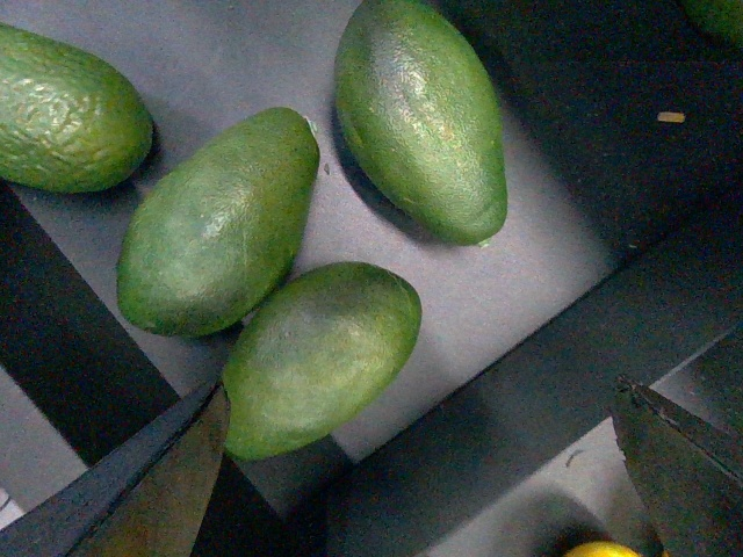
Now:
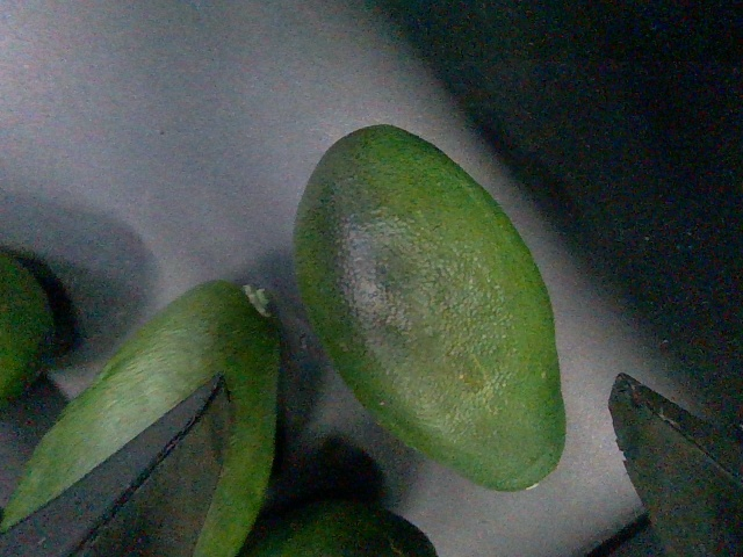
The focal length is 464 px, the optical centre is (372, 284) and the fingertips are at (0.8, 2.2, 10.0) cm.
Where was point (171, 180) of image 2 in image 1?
[237, 42]
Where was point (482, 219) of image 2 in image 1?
[457, 37]
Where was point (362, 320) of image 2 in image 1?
[385, 88]
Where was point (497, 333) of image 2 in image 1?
[464, 103]
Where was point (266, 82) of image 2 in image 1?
out of view
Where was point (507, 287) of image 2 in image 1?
[471, 78]
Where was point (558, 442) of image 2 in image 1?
[502, 202]
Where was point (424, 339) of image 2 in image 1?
[422, 100]
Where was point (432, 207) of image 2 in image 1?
[428, 25]
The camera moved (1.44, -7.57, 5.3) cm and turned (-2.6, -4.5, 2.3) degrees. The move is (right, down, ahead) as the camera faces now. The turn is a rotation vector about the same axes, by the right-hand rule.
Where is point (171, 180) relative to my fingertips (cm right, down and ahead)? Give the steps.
Same point in image 1: (237, 42)
Lens distortion: small
Corrected for the turn = (237, 42) rotated by (2.6, 4.5, -2.3) degrees = (263, 25)
Disparity in y = 25 - 180 = -155 px
Pixels from centre = 25 - 284 = -259 px
Depth = (focal length × move down - pixels from centre × move ahead) / disparity = (464 × (-7.57) - (-259) × 5.3) / (-155) = (-3512.48 - (-1372.7)) / (-155) = -2139.78 / (-155) = 13.8 cm
Right of the camera = (x - centre x) × depth / focal length = (171 - 372) × 13.8 / 464 = -6.0 cm
Down from the camera = (y - centre y) × depth / focal length = (180 - 284) × 13.8 / 464 = -3.1 cm
From the fingertips = (right, down, depth) - fingertips = (-6.0, -3.1, 13.8) - (0.8, 2.2, 10.0) = (-6.8, -5.3, 3.8) cm
Between the fingers? no
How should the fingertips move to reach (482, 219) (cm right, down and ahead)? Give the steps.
Same point in image 1: (457, 37)
Lens distortion: small
Corrected for the turn = (457, 37) rotated by (2.6, 4.5, -2.3) degrees = (487, 1)
Disparity in y = 1 - 219 = -218 px
Pixels from centre = 1 - 284 = -283 px
Depth = (focal length × move down - pixels from centre × move ahead) / disparity = (464 × (-7.57) - (-283) × 5.3) / (-218) = (-3512.48 - (-1499.9)) / (-218) = -2012.58 / (-218) = 9.2 cm
Right of the camera = (x - centre x) × depth / focal length = (482 - 372) × 9.2 / 464 = 2.2 cm
Down from the camera = (y - centre y) × depth / focal length = (219 - 284) × 9.2 / 464 = -1.3 cm
From the fingertips = (right, down, depth) - fingertips = (2.2, -1.3, 9.2) - (0.8, 2.2, 10.0) = (1.4, -3.5, -0.8) cm
Between the fingers? no
